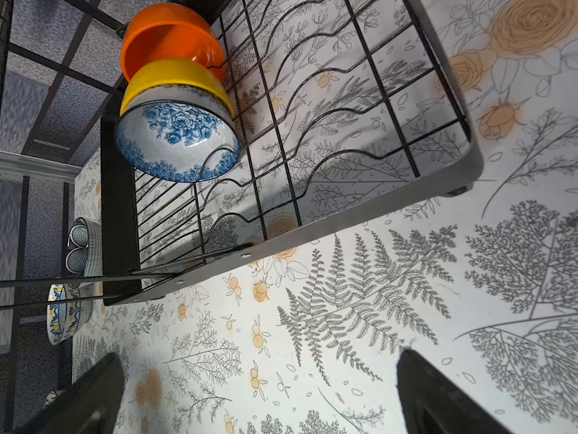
Q1. which way does the orange bowl seen at [167, 41] move in the image to get to the blue-flowered bowl seen at [176, 133], up or down?
A1. down

Q2. Determine whether a 66 centimetres forward translation of the gripper moves the fingertips beyond the point level with the orange bowl seen at [167, 41]. Write 1 for yes and 0 for no.
A2. 1

Q3. In the image, should the part-loaded dish rack seen at [354, 120] move up or down to reach the orange bowl seen at [167, 41]?
A3. up

